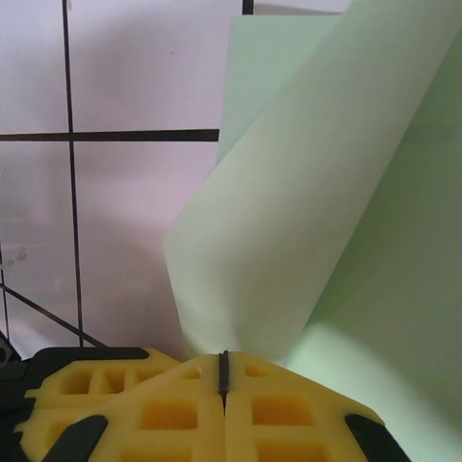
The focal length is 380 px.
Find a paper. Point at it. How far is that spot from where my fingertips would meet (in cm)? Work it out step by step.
Where the fingertips would meet: pixel (224, 375), depth ≈ 9.3 cm
Paper: pixel (256, 244), depth ≈ 10.4 cm
Ahead = object depth − fingertip depth = 10.4 − 9.3 = 1.1 cm
Right of the fingertips ≈ 0.9 cm
Down from the fingertips ≈ -3.2 cm
Distance = √(ahead² + right² + down²) = √(1.1² + 0.9² + (-3.2)²) = 3.5 cm
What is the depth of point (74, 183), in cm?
18.1
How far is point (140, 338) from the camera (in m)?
0.165
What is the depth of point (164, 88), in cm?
13.4
